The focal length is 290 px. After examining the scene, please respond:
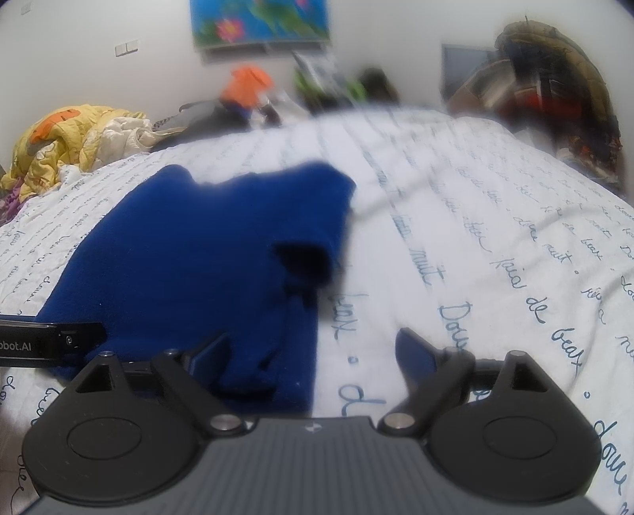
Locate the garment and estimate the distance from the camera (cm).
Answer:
[190,258], 18.2 cm

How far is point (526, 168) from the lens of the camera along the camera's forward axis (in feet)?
1.251

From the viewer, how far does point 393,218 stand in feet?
0.868

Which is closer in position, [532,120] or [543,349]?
[543,349]

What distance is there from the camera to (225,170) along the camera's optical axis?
441 millimetres

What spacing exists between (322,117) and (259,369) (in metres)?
0.811

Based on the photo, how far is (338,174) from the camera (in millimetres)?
272

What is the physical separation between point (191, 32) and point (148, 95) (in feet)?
1.954

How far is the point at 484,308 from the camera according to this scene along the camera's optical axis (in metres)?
0.163

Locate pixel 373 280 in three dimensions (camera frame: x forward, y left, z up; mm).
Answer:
(196, -40, -9)

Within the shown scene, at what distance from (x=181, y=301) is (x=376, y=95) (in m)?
2.823

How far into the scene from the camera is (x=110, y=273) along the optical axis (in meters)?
0.160

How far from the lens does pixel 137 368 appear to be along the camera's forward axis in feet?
0.256

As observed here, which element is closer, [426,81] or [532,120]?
[532,120]

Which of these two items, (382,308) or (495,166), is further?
(495,166)

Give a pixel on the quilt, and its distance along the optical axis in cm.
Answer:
[475,237], 22.8 cm

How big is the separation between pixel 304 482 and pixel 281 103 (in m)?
0.962

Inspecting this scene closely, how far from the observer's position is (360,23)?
2150mm

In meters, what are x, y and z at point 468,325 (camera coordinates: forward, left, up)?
(0.154, -0.091, -0.035)
